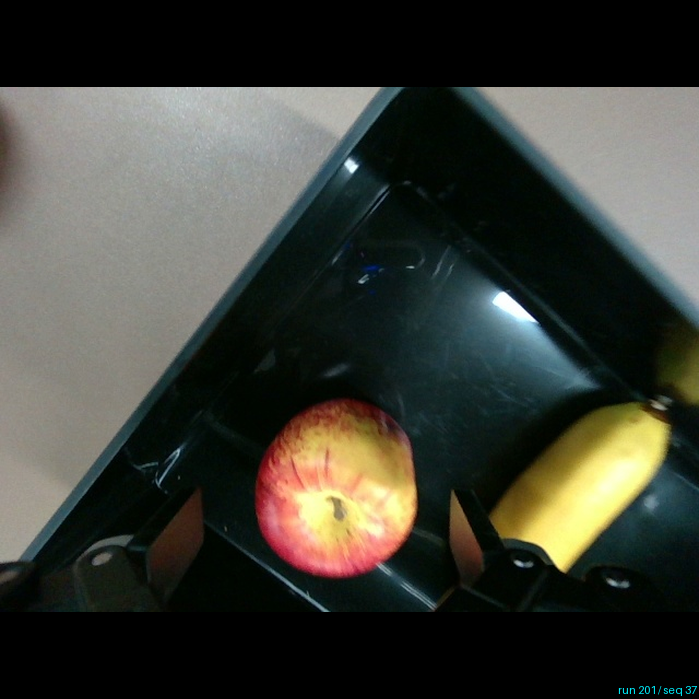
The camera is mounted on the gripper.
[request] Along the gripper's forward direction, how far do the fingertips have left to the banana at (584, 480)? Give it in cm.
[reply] 3.6 centimetres
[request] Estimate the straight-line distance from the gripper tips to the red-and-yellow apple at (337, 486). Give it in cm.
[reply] 1.1 centimetres
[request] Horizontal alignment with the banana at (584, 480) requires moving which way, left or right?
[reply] right
